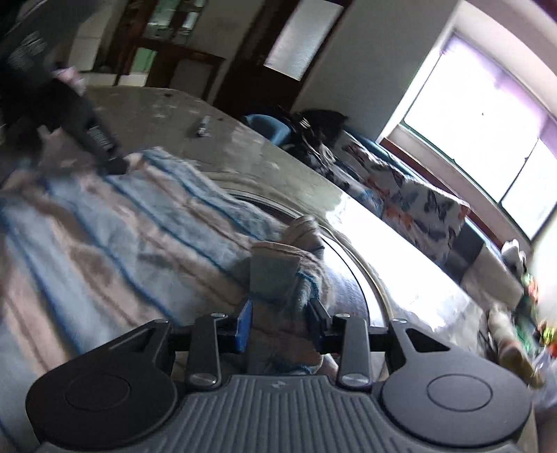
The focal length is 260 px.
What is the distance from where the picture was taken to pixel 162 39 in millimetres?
1843

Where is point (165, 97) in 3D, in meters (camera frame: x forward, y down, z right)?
(0.504, -0.341, -0.271)

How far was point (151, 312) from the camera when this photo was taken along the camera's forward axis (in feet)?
0.467

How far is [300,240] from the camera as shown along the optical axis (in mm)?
196

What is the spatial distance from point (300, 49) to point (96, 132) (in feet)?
9.176

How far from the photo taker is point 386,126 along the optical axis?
5.875ft

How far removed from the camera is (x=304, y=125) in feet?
4.987

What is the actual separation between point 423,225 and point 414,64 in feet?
4.212

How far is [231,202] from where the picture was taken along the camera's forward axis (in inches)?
11.00

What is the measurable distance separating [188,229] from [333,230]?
20.4 centimetres

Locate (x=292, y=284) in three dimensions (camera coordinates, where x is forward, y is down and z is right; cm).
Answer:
(15.7, 2.7, 0.8)

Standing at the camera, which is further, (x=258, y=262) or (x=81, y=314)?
(x=258, y=262)

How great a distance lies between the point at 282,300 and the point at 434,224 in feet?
5.908

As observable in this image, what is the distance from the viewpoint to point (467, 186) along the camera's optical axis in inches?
80.18

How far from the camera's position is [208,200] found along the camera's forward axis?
0.862 feet

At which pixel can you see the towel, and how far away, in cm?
(104, 222), 17.0 cm

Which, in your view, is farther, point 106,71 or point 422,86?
point 106,71

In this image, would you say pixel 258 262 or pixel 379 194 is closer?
pixel 258 262
